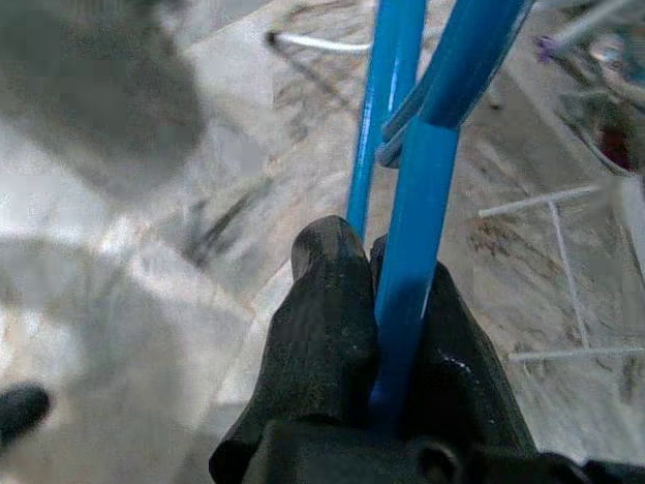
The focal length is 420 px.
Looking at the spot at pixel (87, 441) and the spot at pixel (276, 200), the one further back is the spot at pixel (276, 200).
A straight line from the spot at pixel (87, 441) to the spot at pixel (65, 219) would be 347 mm long.
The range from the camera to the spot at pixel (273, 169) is 894 mm.
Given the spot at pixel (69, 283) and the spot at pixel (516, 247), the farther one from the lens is the spot at pixel (516, 247).
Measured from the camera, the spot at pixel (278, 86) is 946 mm away.
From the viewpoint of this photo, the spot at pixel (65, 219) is 694 mm away.
